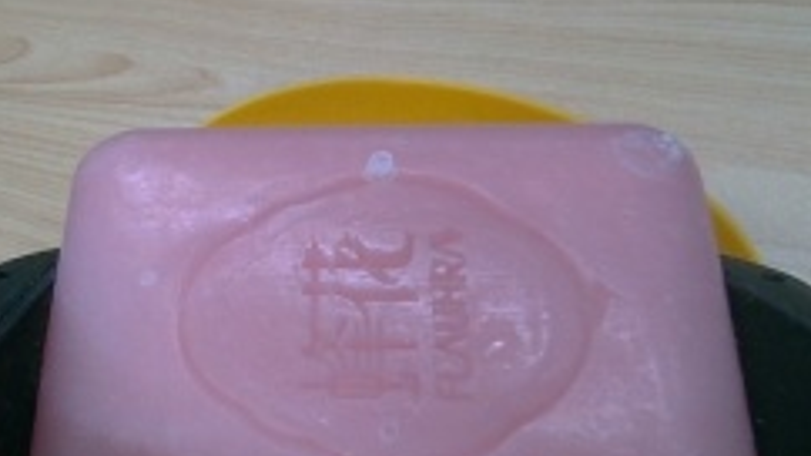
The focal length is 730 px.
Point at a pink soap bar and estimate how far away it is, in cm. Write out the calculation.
Location: (390, 367)
Edge pixels: (48, 358), (735, 358)
Size in the image = 735 - 48 = 687 px
Physical size ≈ 7.4 cm
Depth = focal length × physical size / size in the image = 730 × 7.4 / 687 = 7.9 cm
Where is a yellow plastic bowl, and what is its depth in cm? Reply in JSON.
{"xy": [346, 102], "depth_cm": 16.3}
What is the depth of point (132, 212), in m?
0.083
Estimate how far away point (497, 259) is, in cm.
7.8
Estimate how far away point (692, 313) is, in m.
0.076
